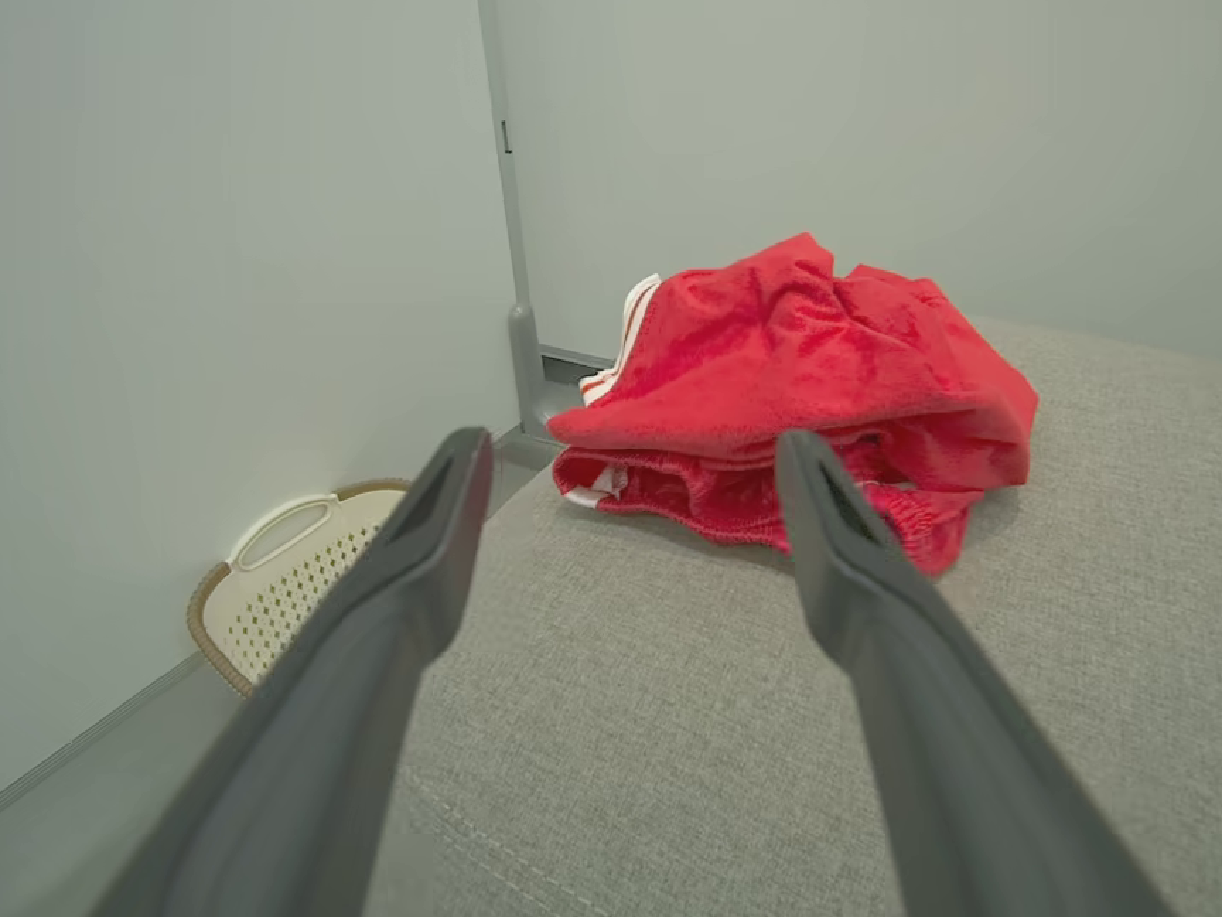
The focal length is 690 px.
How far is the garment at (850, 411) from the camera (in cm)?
30.2
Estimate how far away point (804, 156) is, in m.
0.807
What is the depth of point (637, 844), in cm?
22.5
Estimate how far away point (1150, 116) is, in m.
0.635
